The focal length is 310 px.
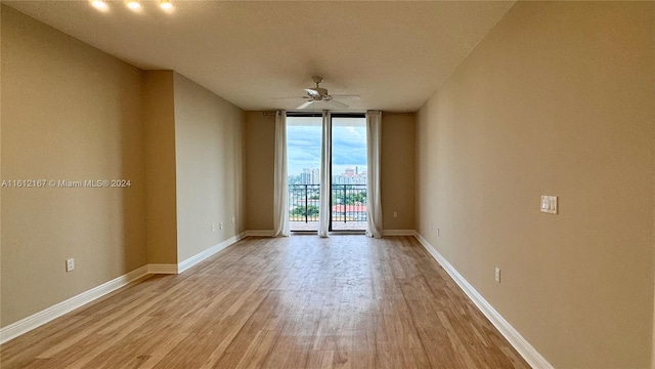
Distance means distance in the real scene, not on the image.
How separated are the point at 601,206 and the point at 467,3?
1.71 m

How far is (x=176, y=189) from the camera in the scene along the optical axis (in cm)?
399

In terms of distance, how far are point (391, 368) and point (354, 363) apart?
24 cm

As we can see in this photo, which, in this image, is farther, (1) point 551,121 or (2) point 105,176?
(2) point 105,176

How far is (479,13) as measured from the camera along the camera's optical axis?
2482mm

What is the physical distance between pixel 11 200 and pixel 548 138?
383 cm

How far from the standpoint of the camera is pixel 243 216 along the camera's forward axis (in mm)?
6516

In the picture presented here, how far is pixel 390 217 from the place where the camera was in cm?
664

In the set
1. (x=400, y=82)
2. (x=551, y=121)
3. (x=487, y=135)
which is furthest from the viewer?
(x=400, y=82)

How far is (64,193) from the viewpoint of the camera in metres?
2.89

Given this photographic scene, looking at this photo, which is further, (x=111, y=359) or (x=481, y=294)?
(x=481, y=294)

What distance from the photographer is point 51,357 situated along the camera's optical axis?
214cm

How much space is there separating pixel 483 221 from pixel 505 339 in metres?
0.97

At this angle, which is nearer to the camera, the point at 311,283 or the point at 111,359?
the point at 111,359

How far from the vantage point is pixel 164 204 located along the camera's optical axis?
3980 millimetres

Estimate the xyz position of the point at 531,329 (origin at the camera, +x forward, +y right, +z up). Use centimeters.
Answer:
(205, 133, -94)

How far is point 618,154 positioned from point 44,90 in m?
3.98

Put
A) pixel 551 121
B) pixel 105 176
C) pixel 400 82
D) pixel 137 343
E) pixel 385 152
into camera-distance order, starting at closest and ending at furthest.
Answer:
pixel 551 121 → pixel 137 343 → pixel 105 176 → pixel 400 82 → pixel 385 152

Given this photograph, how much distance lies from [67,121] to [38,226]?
973 millimetres

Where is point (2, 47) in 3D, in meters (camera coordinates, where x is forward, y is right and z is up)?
(2.38, -2.46, 1.03)

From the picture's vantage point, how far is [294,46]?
125 inches

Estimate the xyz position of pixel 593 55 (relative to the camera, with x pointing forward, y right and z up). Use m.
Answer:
(1.52, 1.28, 0.62)

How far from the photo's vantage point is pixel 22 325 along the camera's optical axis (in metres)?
2.47
